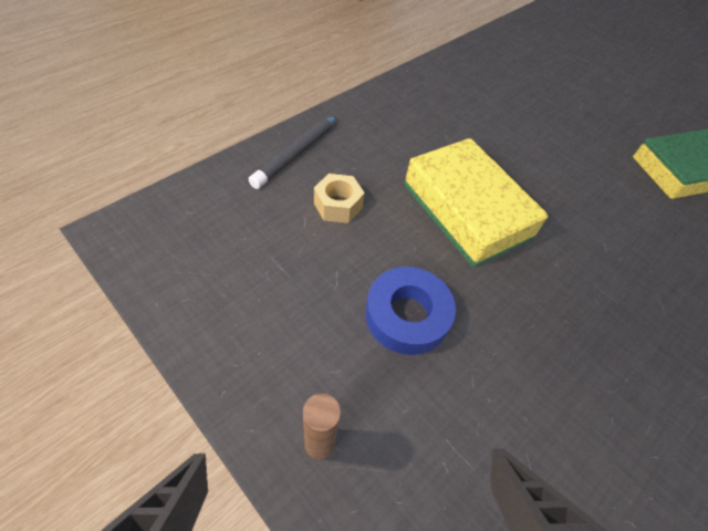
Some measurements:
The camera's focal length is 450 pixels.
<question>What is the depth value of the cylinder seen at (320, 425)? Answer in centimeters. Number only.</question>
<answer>23.1</answer>
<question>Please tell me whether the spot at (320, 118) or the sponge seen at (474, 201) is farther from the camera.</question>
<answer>spot at (320, 118)</answer>
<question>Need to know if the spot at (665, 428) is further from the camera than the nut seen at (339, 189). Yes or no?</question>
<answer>No.</answer>
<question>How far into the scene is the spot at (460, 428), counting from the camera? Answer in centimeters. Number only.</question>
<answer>30.4</answer>
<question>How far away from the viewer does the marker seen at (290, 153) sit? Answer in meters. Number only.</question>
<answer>0.428</answer>
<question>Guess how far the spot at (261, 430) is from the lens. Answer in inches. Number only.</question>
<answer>11.5</answer>
